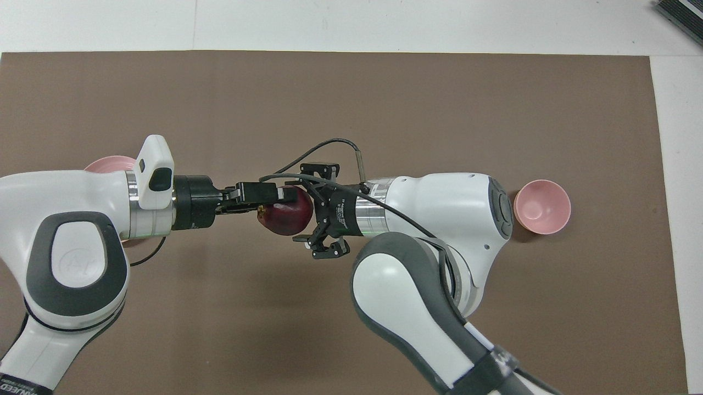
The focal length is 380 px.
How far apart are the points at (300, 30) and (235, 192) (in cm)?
59.6
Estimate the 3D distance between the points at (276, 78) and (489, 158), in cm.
55.0
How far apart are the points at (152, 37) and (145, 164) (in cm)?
64.6
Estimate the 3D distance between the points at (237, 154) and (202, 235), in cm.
20.3
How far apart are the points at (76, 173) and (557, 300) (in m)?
0.929
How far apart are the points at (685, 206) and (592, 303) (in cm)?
32.7
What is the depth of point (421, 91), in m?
0.922
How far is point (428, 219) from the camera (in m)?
0.429
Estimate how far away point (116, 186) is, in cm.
44.4
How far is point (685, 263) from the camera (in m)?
0.862
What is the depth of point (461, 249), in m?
0.428
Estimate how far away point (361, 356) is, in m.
0.829
